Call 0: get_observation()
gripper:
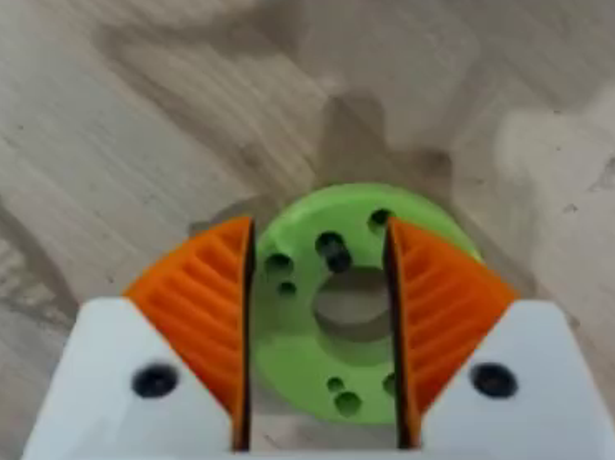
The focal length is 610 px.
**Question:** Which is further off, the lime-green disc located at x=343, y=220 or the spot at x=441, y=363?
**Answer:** The lime-green disc located at x=343, y=220.

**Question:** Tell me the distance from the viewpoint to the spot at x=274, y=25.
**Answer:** 20.5 centimetres.

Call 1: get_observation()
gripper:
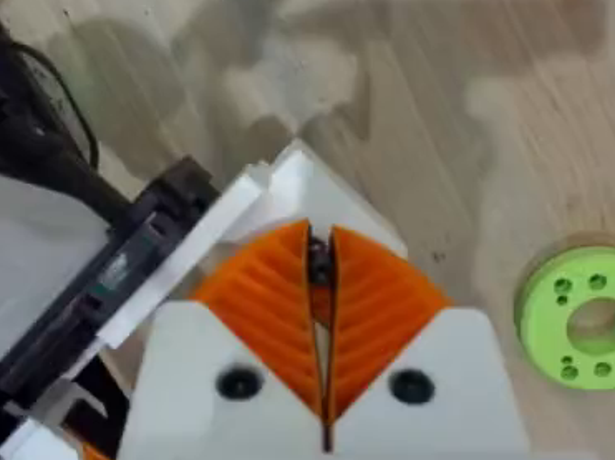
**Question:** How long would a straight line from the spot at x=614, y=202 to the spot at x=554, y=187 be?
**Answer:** 3.5 centimetres.

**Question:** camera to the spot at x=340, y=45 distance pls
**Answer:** 34.0 centimetres.

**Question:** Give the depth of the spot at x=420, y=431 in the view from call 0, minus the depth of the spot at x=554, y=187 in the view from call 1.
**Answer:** -23.0 centimetres.

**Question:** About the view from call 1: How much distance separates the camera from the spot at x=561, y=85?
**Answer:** 33.4 centimetres.

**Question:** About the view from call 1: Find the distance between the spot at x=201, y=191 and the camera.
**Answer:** 20.7 centimetres.

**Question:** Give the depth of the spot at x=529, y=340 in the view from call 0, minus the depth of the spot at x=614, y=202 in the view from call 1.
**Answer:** -20.4 centimetres.

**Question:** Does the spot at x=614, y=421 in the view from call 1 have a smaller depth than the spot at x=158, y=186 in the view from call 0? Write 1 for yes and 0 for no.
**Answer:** 0

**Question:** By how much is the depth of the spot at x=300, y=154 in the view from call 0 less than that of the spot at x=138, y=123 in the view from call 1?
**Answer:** 15.1 centimetres.

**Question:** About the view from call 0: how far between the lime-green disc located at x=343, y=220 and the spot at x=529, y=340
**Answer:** 7.2 centimetres.

